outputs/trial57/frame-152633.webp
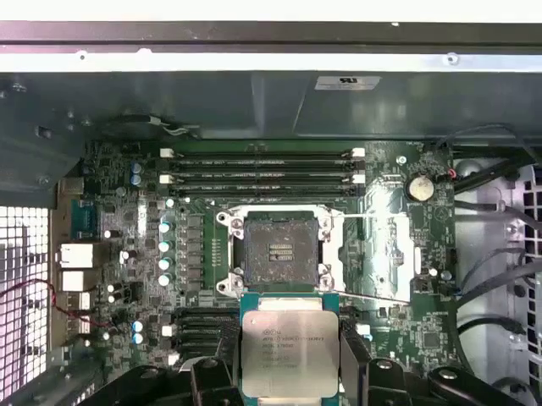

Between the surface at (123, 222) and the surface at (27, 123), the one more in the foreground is the surface at (27, 123).
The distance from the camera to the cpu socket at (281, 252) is 0.258m.
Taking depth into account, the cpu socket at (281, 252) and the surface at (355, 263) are 0.062m apart.
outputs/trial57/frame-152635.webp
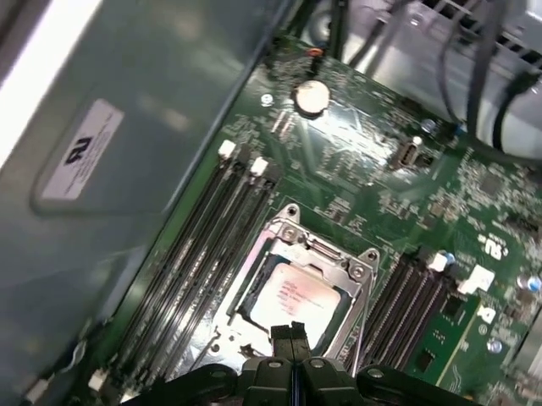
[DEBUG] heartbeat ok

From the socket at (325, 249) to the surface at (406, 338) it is 0.072m.
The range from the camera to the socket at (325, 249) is 0.197m.
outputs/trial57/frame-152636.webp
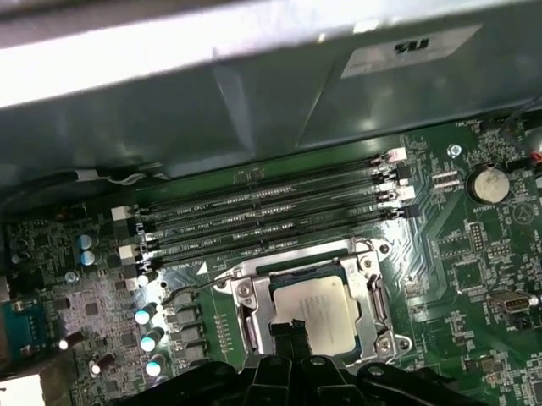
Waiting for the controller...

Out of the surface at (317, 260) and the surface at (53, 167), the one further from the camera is the surface at (317, 260).
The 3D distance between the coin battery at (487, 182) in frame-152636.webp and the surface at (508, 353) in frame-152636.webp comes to 0.100m.
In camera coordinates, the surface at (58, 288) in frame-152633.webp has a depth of 0.240m.
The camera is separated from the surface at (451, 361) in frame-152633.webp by 0.272m.
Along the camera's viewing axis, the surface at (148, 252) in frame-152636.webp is 0.182m out.
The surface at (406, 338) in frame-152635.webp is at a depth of 0.199m.
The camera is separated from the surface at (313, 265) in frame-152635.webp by 0.196m.
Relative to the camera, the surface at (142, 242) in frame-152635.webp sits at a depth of 0.190m.
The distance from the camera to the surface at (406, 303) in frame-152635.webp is 0.200m.
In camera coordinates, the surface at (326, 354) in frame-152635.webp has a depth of 0.200m.
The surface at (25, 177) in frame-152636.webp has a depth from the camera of 0.127m.
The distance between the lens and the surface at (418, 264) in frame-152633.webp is 0.267m.
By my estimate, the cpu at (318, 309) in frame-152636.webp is 0.182m from the camera.
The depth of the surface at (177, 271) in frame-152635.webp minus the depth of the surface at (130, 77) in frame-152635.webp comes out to 0.104m.
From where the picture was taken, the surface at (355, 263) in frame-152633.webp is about 0.270m away.
